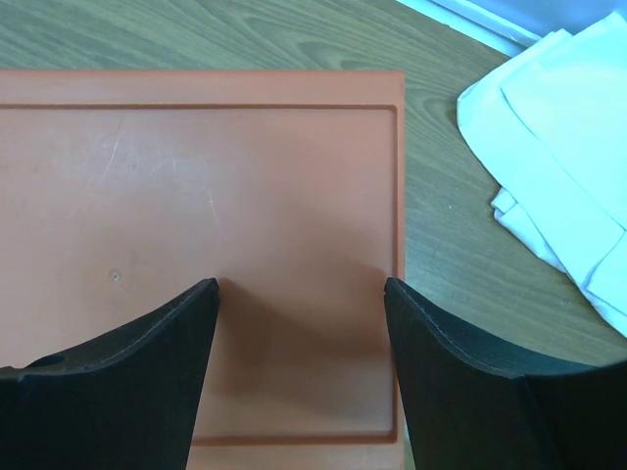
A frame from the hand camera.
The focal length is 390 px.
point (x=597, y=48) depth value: 27.4 cm
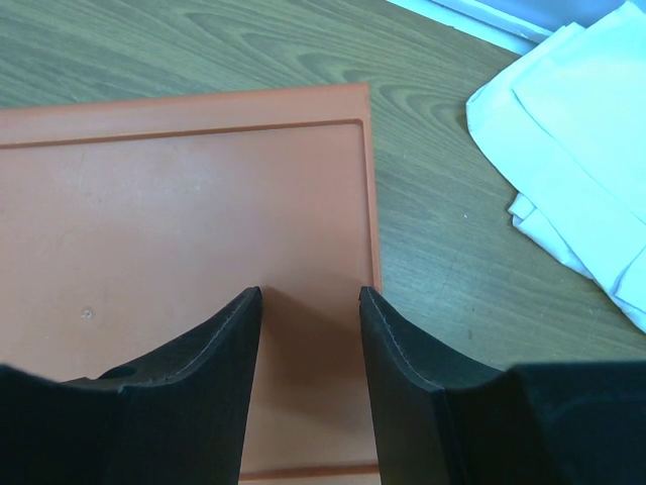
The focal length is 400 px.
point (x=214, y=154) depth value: 15.0 cm
